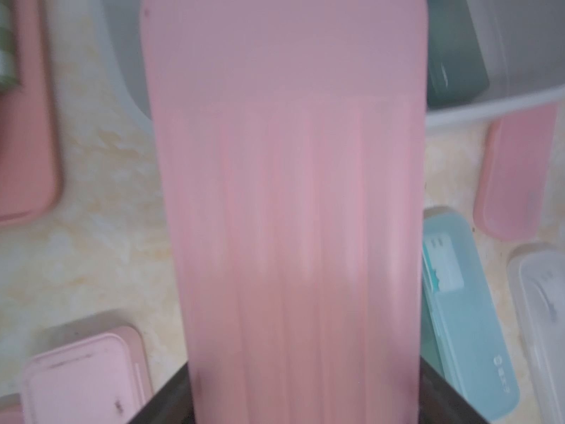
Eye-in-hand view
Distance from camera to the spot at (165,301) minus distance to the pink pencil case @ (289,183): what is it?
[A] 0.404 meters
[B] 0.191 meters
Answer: [B]
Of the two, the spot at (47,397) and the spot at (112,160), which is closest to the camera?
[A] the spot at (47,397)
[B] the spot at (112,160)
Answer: [A]
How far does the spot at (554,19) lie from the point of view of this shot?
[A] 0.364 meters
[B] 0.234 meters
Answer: [B]
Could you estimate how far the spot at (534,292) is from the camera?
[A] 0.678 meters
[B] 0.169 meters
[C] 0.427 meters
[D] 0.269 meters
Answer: [D]
